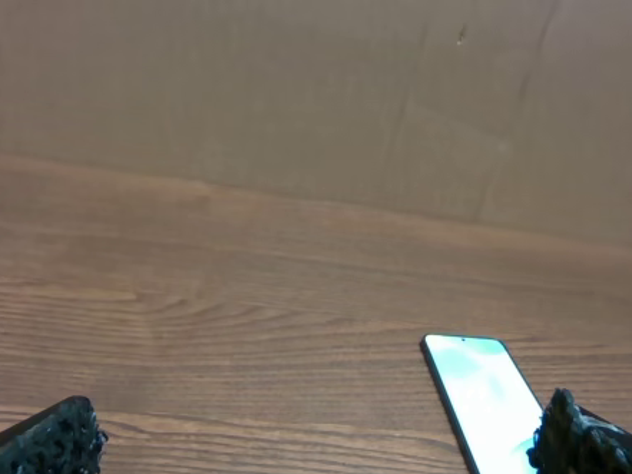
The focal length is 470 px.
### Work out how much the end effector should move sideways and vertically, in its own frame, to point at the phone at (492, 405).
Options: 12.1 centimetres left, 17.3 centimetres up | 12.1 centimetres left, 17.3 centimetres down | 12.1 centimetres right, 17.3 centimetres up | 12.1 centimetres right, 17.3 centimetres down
12.1 centimetres right, 17.3 centimetres down

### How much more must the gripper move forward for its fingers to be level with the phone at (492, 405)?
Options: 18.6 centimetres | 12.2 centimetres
18.6 centimetres

